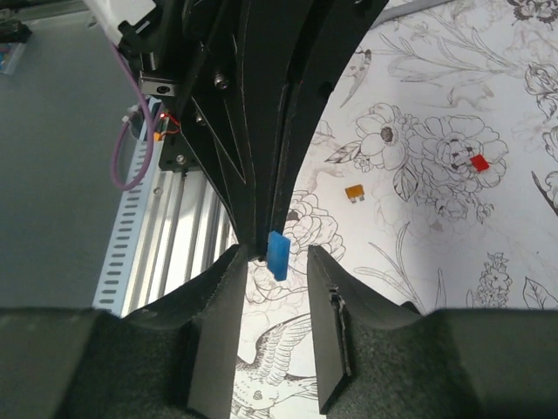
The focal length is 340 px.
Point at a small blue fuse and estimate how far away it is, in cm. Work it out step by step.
Pixel: (277, 243)
Opposite edges: (275, 279), (280, 234)
Span in pixels = sqrt((280 - 275)^2 + (279 - 234)^2) = 45 px
Physical span ≈ 2.0 cm
Distance = focal length * physical span / span in pixels = 340 * 2.0 / 45 = 15.1 cm
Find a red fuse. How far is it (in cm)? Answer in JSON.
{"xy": [479, 163], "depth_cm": 37.4}
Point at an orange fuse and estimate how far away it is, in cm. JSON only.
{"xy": [353, 192], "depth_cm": 39.1}
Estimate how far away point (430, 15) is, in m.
0.491
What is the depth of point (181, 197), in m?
0.437
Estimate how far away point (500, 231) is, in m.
0.341
